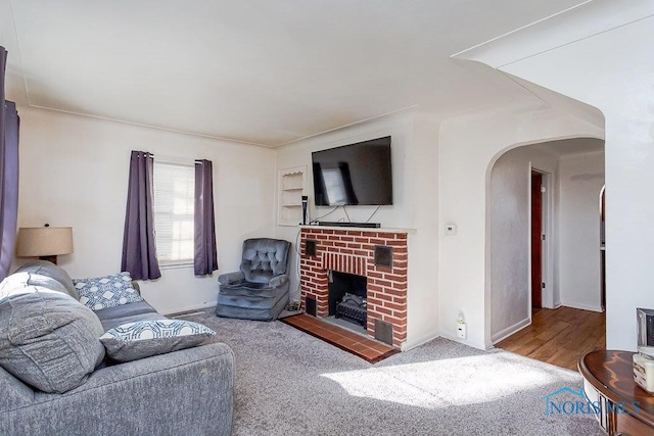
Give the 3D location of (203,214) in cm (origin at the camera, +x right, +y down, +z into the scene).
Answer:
(-156, -4, 425)

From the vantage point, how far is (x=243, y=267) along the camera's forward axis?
4469 mm

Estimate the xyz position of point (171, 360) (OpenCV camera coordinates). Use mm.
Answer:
(-708, 650, 1523)

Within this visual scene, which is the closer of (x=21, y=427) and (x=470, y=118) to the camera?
(x=21, y=427)

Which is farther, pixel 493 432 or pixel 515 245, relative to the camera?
pixel 515 245

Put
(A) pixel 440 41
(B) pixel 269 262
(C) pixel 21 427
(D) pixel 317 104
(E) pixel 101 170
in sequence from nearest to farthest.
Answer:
(C) pixel 21 427 < (A) pixel 440 41 < (D) pixel 317 104 < (E) pixel 101 170 < (B) pixel 269 262

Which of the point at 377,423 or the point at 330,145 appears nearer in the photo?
the point at 377,423

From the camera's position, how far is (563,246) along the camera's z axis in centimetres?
484

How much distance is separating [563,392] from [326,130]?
3.23 m

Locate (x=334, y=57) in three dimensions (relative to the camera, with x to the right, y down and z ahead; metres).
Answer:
(0.05, -1.02, 2.13)

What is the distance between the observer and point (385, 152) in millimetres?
3352

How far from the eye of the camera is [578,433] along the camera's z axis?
6.40 feet

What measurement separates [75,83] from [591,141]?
207 inches

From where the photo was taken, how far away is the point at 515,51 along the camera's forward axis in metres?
1.97

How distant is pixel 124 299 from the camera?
10.1ft

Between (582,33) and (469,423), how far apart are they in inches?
88.9

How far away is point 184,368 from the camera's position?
5.00ft

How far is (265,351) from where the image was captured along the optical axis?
304 centimetres

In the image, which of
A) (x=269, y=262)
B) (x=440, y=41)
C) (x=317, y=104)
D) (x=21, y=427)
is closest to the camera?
(x=21, y=427)

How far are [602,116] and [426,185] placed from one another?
1657 mm

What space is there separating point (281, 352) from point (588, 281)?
432 cm

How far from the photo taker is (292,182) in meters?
4.93

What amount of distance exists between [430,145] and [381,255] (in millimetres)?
1243
